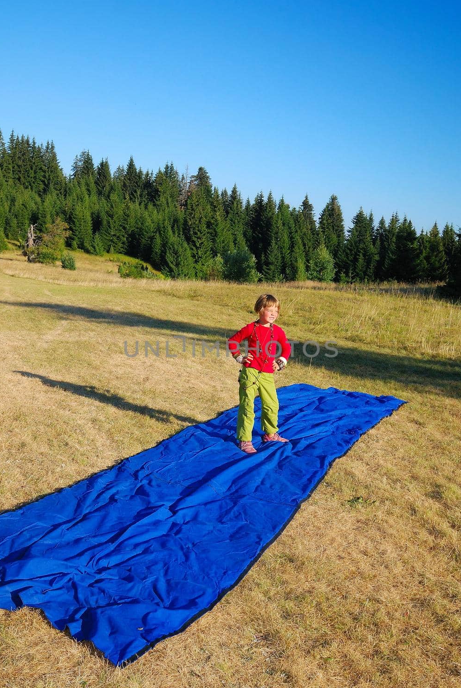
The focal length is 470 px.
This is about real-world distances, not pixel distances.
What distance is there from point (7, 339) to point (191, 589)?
29.6ft

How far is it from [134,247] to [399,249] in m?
36.2

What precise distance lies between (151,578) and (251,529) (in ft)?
3.01

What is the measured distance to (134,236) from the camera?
6648 centimetres

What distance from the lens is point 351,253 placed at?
63.8 m

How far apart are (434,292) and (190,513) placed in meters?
17.8

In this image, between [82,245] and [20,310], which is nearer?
[20,310]

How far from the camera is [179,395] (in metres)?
7.29

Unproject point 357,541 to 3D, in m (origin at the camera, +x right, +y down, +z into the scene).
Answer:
(0.96, 1.49, 3.56)

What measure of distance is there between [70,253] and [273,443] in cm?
5628

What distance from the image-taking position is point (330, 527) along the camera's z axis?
3743mm

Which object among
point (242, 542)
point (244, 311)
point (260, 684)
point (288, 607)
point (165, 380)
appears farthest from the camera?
point (244, 311)

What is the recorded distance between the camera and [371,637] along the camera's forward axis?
2.61 meters

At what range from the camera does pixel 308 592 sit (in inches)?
117

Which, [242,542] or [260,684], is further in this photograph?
[242,542]

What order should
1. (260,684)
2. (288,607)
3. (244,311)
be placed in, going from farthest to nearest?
(244,311) > (288,607) > (260,684)

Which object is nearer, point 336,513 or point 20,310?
point 336,513

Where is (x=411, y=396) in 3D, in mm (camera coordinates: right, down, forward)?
(3001, 876, 7801)

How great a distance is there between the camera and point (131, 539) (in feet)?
11.5

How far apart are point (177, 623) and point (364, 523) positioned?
1840 mm

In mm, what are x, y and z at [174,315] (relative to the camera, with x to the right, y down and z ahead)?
(-1873, -970, 15804)

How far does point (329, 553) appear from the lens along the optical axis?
3.39 meters

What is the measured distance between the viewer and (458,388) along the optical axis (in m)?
8.46
